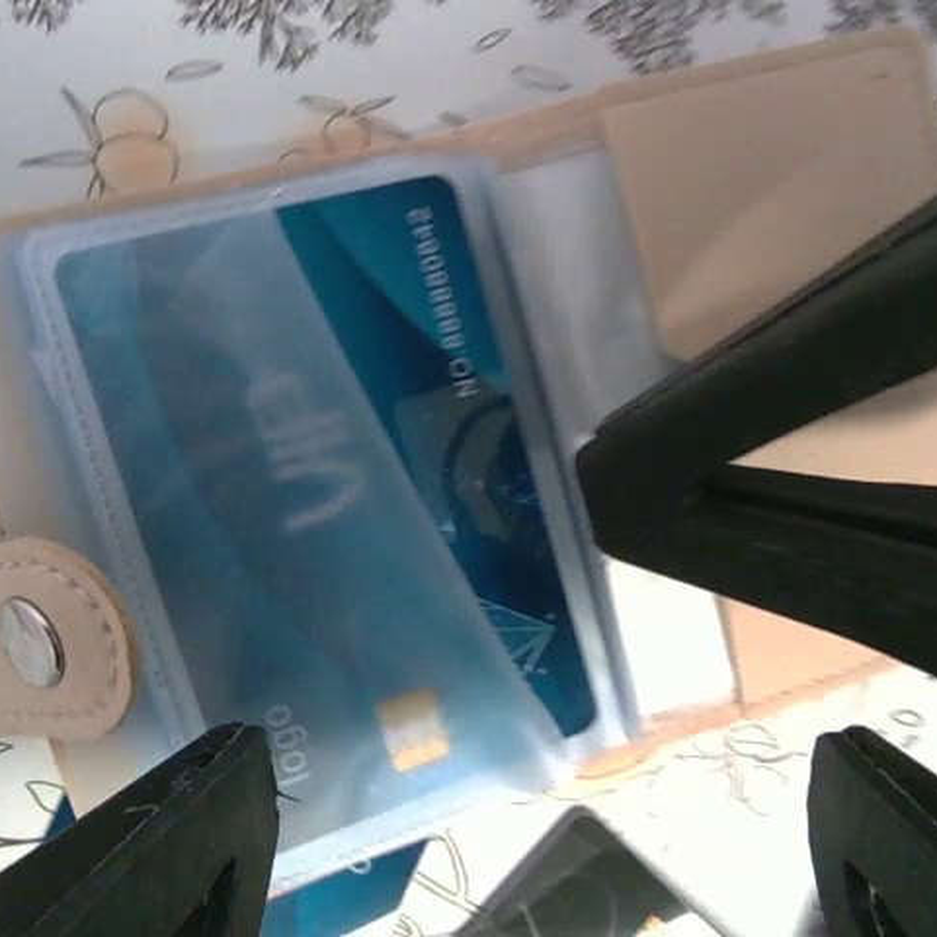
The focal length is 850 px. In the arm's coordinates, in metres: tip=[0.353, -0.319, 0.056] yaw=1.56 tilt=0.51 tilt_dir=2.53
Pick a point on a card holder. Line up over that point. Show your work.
Card holder: pixel (586, 203)
Where the gripper would land: (485, 697)
Gap right in the image ~ 0.017 m
Gap up in the image ~ 0.073 m
Image right, in the arm's axes = (cos(yaw), sin(yaw)) = (cos(1.56), sin(1.56)) = (0.011, 1.000)
Image up, in the arm's axes = (-sin(yaw), cos(yaw)) = (-1.000, 0.011)
Move = gap right * image right + gap up * image up = 0.017 * (0.011, 1.000) + 0.073 * (-1.000, 0.011) = (-0.073, 0.018) m
New position = tip + move = (0.353, -0.319) + (-0.073, 0.018) = (0.280, -0.301) m
Length of the move = sqrt((-0.073)**2 + 0.018**2) = 0.075 m
Already lined up (within 0.02 m)? 0.075 >= 0.02, so no
